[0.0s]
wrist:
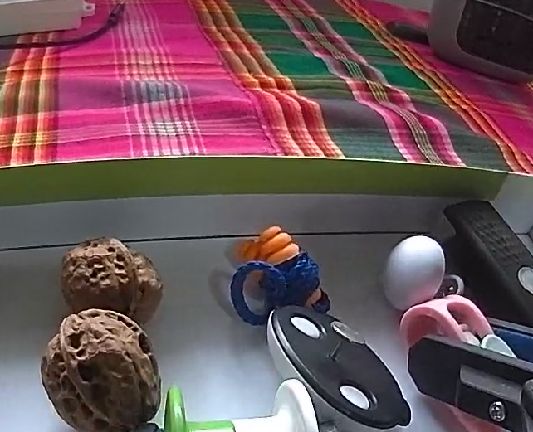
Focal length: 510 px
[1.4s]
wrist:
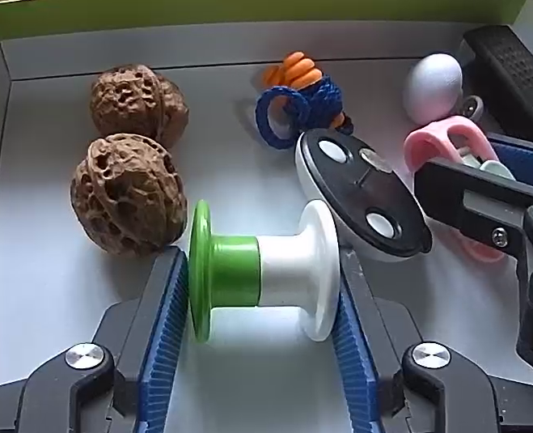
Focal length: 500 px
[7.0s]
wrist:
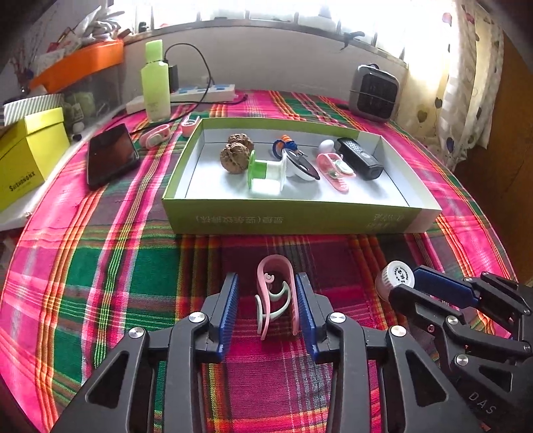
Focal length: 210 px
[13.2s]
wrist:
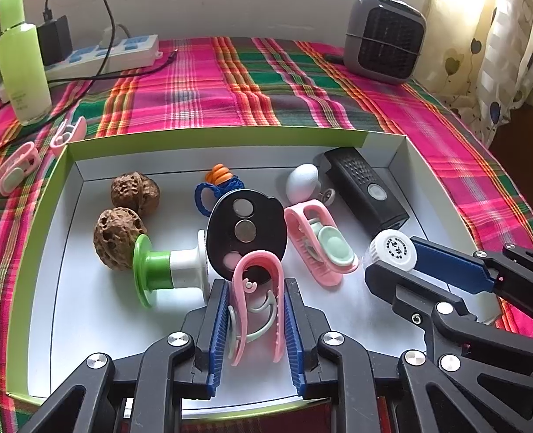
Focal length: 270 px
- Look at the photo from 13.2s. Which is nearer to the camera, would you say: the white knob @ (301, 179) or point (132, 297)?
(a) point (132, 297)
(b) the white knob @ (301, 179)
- (a) point (132, 297)
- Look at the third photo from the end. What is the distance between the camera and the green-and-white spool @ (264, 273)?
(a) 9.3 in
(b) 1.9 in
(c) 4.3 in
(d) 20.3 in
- (c) 4.3 in
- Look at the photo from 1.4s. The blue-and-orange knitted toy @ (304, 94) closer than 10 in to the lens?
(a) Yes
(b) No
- (a) Yes
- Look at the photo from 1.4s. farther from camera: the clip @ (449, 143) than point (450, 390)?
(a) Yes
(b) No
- (a) Yes
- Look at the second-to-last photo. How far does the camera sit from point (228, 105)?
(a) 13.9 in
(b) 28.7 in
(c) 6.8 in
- (a) 13.9 in
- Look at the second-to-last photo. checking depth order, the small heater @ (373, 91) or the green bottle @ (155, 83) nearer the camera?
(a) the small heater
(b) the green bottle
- (b) the green bottle
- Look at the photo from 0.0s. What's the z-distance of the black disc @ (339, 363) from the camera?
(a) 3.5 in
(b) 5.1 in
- (b) 5.1 in
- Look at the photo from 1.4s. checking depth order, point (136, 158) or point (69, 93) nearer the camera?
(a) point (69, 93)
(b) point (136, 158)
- (b) point (136, 158)
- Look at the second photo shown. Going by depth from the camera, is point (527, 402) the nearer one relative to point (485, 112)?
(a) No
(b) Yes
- (b) Yes
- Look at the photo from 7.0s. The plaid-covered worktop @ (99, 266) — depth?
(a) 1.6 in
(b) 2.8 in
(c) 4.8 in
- (c) 4.8 in
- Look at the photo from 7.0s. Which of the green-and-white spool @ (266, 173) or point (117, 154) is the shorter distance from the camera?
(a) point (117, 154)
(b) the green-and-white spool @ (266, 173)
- (b) the green-and-white spool @ (266, 173)
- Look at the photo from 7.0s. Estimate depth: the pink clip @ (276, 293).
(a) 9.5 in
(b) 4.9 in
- (b) 4.9 in
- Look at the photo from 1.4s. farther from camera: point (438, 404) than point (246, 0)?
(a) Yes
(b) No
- (b) No
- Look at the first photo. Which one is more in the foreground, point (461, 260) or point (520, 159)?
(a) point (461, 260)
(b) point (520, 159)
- (a) point (461, 260)
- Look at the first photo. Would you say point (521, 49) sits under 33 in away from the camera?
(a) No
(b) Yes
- (b) Yes
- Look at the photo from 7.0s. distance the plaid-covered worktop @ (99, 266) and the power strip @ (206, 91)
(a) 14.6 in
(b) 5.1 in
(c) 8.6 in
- (a) 14.6 in
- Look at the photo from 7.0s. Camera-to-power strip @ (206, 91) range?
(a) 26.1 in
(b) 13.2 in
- (b) 13.2 in
